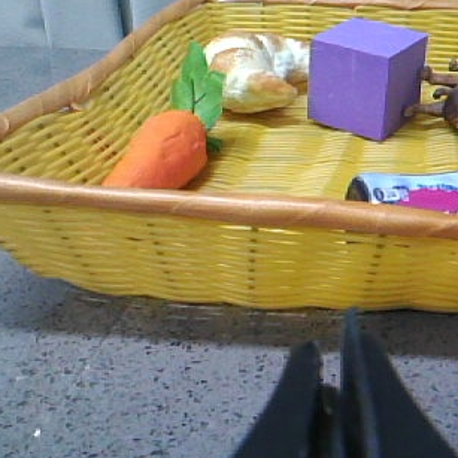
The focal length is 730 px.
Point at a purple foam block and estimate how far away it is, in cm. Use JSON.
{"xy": [366, 63], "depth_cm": 46.5}
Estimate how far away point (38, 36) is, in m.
0.791
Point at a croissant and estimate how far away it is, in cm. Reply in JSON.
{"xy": [263, 66], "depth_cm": 50.9}
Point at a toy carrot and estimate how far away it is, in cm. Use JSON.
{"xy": [167, 152], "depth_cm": 38.6}
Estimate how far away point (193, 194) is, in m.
0.254
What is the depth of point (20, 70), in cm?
69.6
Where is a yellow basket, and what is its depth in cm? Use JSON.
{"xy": [263, 233], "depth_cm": 25.7}
